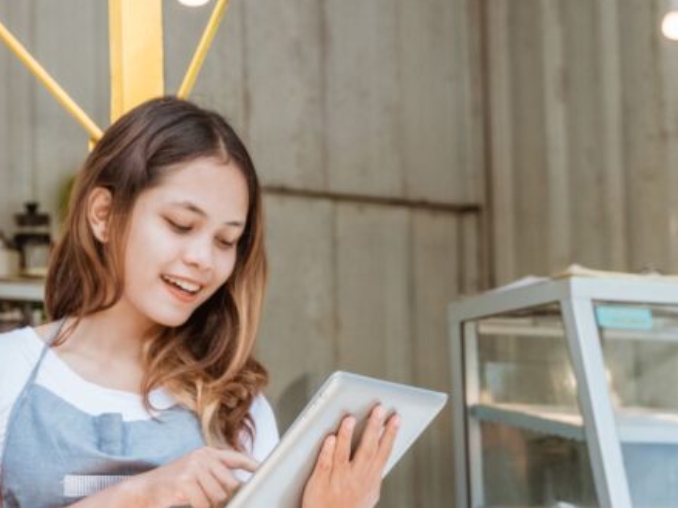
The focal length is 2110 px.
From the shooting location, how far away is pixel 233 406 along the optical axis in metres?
2.40

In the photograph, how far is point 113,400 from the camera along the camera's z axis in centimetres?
233

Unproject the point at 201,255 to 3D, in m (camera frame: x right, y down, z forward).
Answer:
(-0.15, 0.00, 2.32)

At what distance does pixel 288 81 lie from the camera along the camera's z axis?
29.1 ft

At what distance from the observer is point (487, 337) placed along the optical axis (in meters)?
5.91

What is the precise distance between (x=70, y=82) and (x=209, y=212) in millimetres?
6127

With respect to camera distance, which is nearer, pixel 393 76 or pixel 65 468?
pixel 65 468

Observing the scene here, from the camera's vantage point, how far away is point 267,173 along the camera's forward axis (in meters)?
8.75

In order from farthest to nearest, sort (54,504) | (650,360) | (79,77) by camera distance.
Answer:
1. (79,77)
2. (650,360)
3. (54,504)

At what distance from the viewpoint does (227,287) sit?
2.41m

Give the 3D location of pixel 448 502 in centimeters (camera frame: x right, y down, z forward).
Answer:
(46, 105, 892)

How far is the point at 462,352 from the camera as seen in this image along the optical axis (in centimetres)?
598

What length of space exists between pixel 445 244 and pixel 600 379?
3.76 metres

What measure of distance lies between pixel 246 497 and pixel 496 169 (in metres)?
7.09

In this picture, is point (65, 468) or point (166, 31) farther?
point (166, 31)

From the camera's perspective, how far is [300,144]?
8857 millimetres

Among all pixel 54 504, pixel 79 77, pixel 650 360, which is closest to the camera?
pixel 54 504

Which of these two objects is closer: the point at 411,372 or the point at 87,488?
the point at 87,488

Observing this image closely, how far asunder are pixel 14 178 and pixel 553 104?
231 cm

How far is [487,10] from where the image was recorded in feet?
30.6

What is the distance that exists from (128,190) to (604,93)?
653 centimetres

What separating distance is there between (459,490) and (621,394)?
638mm

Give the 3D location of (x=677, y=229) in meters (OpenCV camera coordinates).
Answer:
(1.34, -0.10, 8.35)
